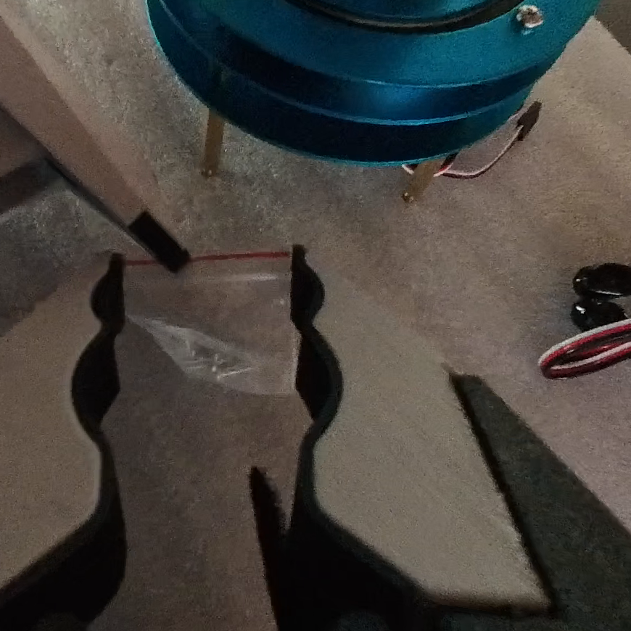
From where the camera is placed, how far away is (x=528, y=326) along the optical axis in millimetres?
204

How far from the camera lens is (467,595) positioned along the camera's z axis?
6.7 cm

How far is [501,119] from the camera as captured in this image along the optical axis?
17.2 cm

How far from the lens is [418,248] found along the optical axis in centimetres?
20.5

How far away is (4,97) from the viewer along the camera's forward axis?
105 mm

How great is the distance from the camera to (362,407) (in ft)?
0.29
